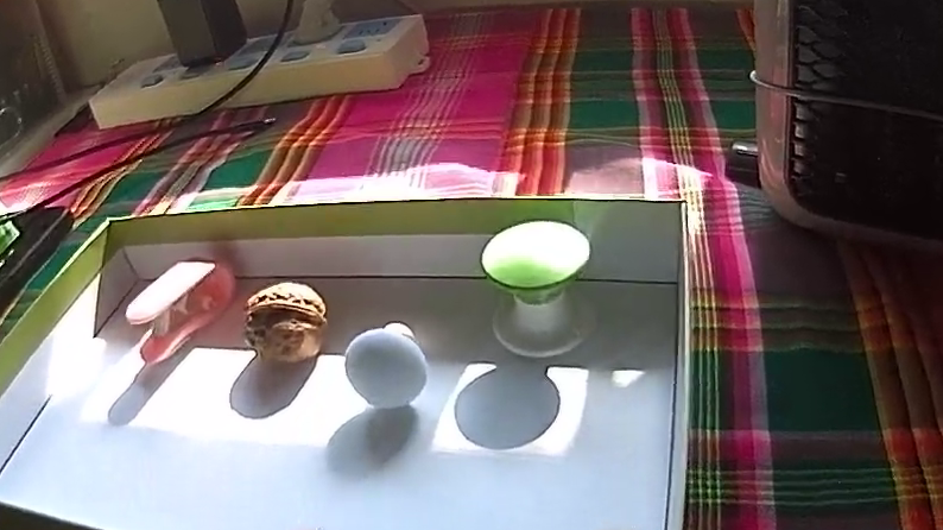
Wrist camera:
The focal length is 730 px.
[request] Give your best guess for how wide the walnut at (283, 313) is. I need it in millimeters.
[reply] Measured across, the walnut at (283, 313) comes to 28 mm.
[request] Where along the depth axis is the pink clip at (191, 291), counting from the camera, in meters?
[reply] The depth of the pink clip at (191, 291) is 0.267 m.
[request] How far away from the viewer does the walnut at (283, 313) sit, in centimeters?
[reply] The walnut at (283, 313) is at a depth of 24.1 cm.
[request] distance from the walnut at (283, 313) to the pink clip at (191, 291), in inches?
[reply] The distance from the walnut at (283, 313) to the pink clip at (191, 291) is 2.0 in.
